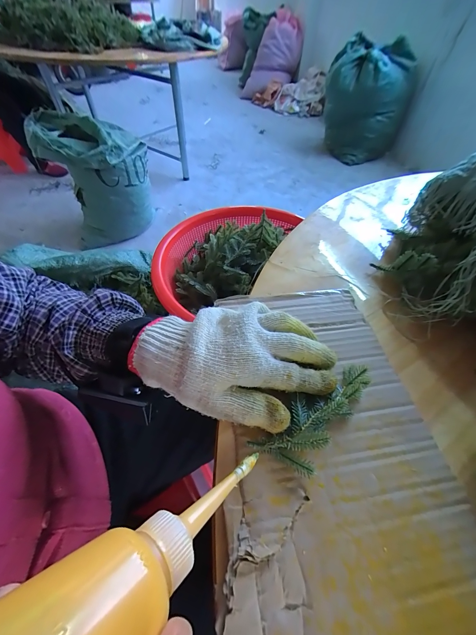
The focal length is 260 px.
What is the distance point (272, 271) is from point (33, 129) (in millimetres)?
1337

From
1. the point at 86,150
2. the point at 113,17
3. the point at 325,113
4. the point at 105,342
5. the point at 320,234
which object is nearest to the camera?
the point at 105,342

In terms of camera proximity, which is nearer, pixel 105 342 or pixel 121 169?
pixel 105 342

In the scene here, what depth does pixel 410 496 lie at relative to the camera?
7.81 inches

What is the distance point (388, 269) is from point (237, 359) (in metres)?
0.265

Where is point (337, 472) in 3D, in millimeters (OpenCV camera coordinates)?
(79, 123, 206)

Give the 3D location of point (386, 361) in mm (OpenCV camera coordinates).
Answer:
(154, 46, 269)

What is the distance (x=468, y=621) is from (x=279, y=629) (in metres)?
0.116

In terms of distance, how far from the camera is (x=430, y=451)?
21.9 centimetres

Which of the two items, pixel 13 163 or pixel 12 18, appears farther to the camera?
pixel 13 163

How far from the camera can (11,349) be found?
268mm

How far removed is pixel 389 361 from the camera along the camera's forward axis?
269 millimetres

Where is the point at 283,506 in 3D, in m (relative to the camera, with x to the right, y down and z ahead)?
(0.034, 0.139, 0.191)

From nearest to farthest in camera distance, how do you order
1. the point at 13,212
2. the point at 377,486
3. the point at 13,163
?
the point at 377,486, the point at 13,212, the point at 13,163

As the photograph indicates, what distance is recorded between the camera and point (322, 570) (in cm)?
17.2

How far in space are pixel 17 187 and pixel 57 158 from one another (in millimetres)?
935

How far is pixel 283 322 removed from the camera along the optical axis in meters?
0.245

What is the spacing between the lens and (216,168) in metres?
2.053

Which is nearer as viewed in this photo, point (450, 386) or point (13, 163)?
point (450, 386)

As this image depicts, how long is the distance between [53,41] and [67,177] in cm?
85.4

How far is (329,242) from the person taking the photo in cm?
39.6

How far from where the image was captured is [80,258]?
0.634 m

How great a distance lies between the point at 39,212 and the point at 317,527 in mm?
2057
